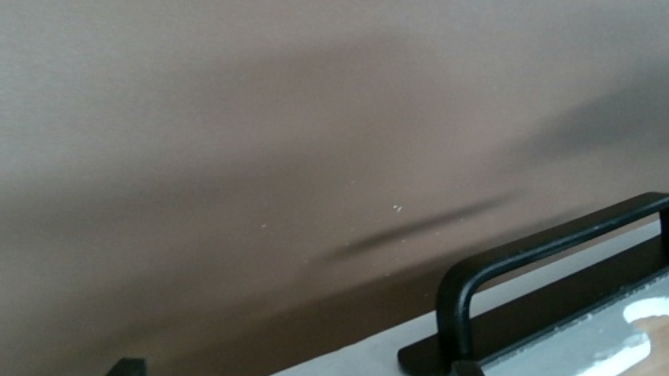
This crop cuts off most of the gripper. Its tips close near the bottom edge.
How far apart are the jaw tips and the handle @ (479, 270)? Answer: From the end effector fingertips to the handle @ (479, 270) it is 9.0 cm.
